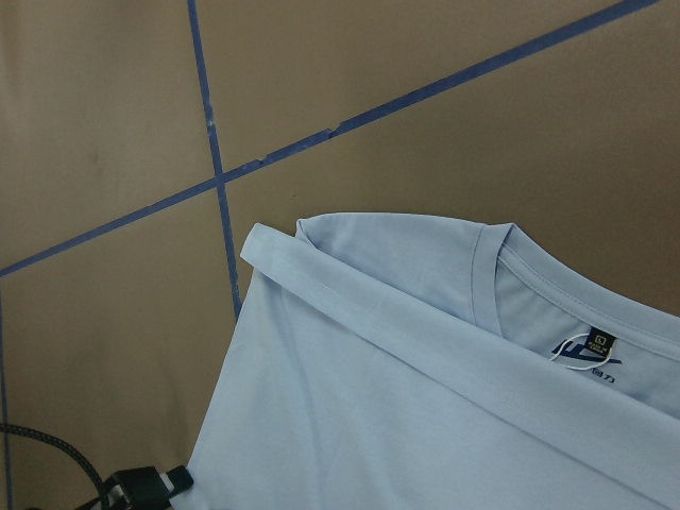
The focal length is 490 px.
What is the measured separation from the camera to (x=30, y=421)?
0.593 meters

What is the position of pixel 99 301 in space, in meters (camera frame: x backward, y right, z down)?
(-0.549, -0.271, 0.053)

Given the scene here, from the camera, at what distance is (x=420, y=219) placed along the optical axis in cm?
37.6

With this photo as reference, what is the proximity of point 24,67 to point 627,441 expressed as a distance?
2.614ft

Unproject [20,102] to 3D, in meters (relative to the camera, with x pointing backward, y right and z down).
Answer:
(-0.662, -0.434, -0.204)

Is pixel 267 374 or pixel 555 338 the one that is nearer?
pixel 555 338

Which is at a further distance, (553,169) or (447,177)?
(447,177)

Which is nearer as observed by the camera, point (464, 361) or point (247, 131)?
point (464, 361)

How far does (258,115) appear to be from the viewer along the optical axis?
1.509 ft

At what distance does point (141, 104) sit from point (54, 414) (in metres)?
0.372

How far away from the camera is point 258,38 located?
468mm

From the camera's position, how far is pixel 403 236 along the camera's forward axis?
38.1 cm

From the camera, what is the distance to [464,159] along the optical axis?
0.363m

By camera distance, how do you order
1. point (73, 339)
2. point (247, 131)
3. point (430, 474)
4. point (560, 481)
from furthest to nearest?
point (73, 339) > point (247, 131) > point (430, 474) > point (560, 481)

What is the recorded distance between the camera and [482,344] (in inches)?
13.51

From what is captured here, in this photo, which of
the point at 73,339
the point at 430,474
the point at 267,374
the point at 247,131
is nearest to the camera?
the point at 430,474

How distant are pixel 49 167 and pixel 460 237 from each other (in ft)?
1.742

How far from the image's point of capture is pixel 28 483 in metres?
0.586

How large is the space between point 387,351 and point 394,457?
7.9 cm

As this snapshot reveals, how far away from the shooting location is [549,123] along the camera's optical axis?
33.8 cm

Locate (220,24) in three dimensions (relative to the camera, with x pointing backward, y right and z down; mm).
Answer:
(-494, -122, -230)

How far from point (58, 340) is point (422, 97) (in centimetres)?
49.6

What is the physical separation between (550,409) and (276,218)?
265mm
